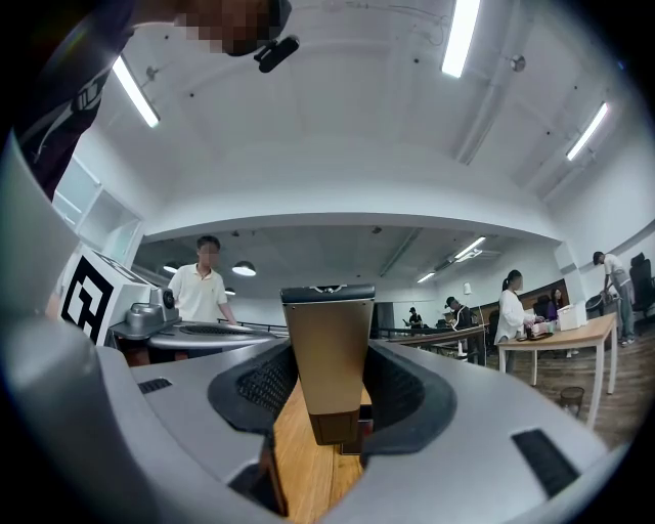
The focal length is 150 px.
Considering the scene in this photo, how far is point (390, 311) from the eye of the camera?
6.791 metres

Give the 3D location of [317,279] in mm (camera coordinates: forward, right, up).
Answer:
(6862, -502, -854)

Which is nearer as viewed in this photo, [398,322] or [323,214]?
[323,214]

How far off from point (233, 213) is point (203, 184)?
1307 millimetres

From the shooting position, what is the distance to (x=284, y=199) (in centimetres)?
179.5

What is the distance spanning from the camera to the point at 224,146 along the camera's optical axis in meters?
2.136

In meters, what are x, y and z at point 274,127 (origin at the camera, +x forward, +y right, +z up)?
(1.979, -0.880, 2.170)

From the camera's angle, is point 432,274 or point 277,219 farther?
point 432,274

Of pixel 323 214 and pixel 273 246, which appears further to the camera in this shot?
pixel 273 246

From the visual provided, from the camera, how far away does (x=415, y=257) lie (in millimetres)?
5384

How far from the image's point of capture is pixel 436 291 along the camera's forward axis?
21.391ft

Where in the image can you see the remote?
[328, 358]

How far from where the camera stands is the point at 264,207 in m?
1.767

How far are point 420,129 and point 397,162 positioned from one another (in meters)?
0.778

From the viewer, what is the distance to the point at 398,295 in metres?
6.630

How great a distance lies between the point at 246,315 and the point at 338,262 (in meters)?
4.824

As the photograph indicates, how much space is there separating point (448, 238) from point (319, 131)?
461.5cm

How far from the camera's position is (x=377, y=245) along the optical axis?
4.951 meters
